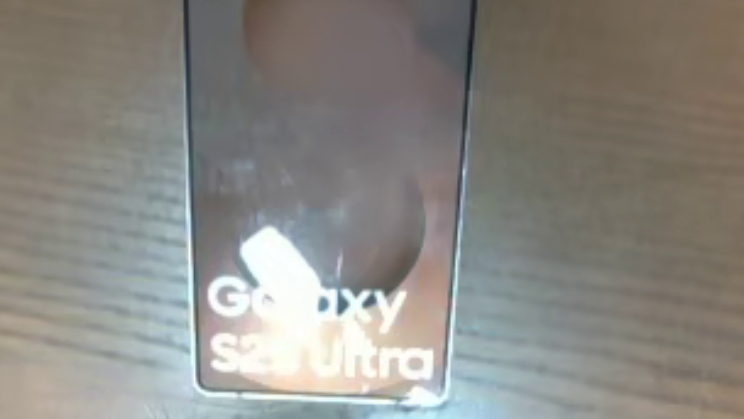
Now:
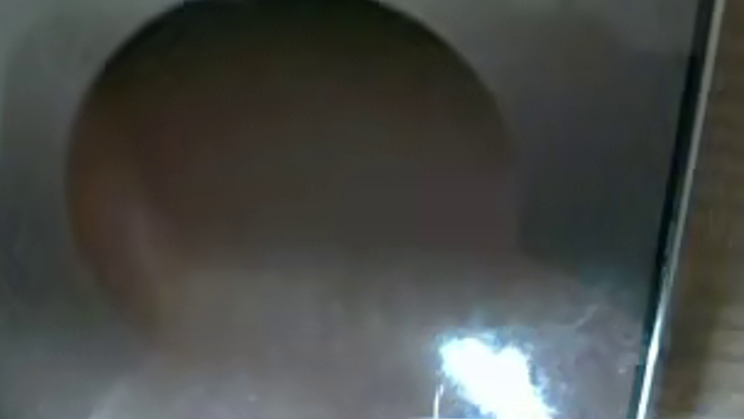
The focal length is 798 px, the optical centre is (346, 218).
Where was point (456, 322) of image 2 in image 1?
[391, 90]
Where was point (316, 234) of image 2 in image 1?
[335, 45]
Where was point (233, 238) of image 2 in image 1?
[300, 46]
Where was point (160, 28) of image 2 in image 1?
out of view
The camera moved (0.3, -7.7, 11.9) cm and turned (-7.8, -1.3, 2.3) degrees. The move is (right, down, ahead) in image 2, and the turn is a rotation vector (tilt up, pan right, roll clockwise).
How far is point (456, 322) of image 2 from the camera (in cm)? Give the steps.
Match in image 1: (391, 90)
Lens distortion: small
Without the rotation = (391, 90) rotated by (7.8, 1.3, -2.3) degrees = (403, -27)
Disparity in y = -27 - 322 = -349 px
Pixels from centre = -27 - 218 = -245 px
Depth = (focal length · move down - pixels from centre · move ahead) / disparity = (798 · (-7.7) - (-245) · 11.9) / (-349) = (-6144.6 - (-2915.5)) / (-349) = -3229.1 / (-349) = 9.3 cm
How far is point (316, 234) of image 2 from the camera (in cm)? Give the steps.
Match in image 1: (335, 45)
Lens distortion: small
Without the rotation = (335, 45) rotated by (7.8, 1.3, -2.3) degrees = (344, -73)
Disparity in y = -73 - 234 = -307 px
Pixels from centre = -73 - 218 = -291 px
Depth = (focal length · move down - pixels from centre · move ahead) / disparity = (798 · (-7.7) - (-291) · 11.9) / (-307) = (-6144.6 - (-3462.9)) / (-307) = -2681.7 / (-307) = 8.7 cm
